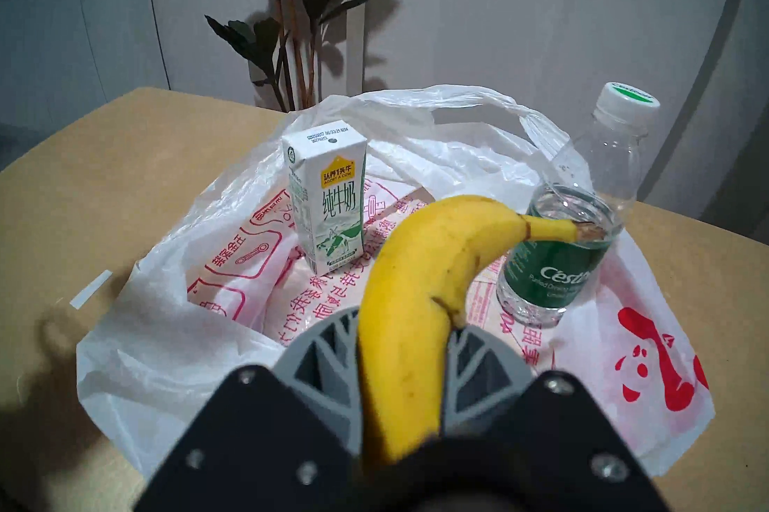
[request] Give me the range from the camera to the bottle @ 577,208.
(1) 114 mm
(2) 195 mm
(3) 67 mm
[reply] (2)
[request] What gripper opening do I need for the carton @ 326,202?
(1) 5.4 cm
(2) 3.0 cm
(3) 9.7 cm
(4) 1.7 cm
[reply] (1)
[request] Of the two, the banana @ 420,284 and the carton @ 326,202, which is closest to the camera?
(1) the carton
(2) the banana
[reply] (2)
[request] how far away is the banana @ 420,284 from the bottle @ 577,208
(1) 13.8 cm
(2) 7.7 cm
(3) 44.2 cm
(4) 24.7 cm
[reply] (1)
